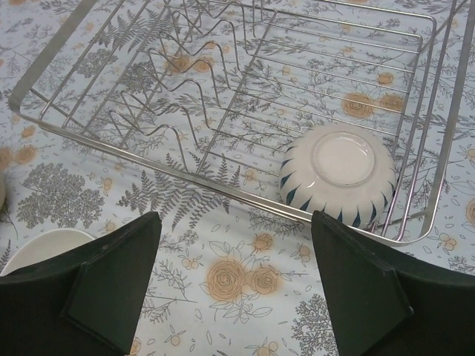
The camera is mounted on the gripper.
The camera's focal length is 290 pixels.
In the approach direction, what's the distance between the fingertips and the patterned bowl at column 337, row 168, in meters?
0.089 meters
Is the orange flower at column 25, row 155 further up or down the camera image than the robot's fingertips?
up
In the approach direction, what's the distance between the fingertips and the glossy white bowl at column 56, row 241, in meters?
0.059 meters
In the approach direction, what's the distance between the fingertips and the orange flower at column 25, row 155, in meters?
0.206 meters
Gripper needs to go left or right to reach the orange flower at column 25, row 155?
left
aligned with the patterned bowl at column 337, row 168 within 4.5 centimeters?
no
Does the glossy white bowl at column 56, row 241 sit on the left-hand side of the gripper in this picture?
yes
